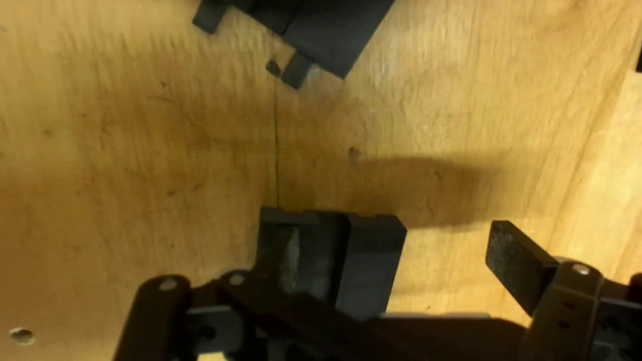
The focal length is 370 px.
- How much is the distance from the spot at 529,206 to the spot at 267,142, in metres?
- ~0.133 m.
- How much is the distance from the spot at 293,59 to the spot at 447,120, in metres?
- ~0.071 m.
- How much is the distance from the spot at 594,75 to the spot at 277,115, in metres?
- ~0.139 m.
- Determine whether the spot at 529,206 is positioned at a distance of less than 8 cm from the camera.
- No.
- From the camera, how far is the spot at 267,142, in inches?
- ~5.9 in.
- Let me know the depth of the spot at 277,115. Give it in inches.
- ~5.8 in.
